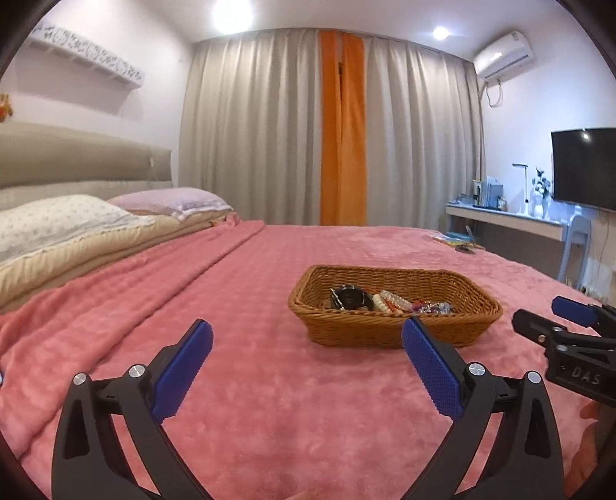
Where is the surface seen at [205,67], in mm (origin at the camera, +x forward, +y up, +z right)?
(1765, 2012, -1099)

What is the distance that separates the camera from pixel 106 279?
0.38 metres

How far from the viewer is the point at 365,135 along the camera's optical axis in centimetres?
198.9

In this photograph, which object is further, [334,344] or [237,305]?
[237,305]

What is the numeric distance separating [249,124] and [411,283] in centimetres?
210.5

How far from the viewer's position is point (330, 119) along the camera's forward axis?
1913 millimetres

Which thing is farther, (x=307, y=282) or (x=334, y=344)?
(x=307, y=282)

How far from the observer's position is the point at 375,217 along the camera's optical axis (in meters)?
2.16

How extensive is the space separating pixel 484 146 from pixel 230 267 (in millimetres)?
2758

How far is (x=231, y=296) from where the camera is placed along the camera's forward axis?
0.44 m

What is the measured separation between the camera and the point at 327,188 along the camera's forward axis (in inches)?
81.79

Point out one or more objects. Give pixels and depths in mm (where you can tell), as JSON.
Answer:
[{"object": "brown wicker basket", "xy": [347, 331], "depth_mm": 272}, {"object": "TV", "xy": [585, 169]}]

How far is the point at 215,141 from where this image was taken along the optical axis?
1.98 m

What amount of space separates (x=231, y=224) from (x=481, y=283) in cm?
124.2

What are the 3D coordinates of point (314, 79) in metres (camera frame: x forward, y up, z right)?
(1.800, 1.667, 0.065)

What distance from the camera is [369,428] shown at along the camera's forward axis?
16.1cm

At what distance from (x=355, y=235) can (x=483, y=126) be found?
2.25 metres

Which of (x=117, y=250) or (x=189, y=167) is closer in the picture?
(x=117, y=250)
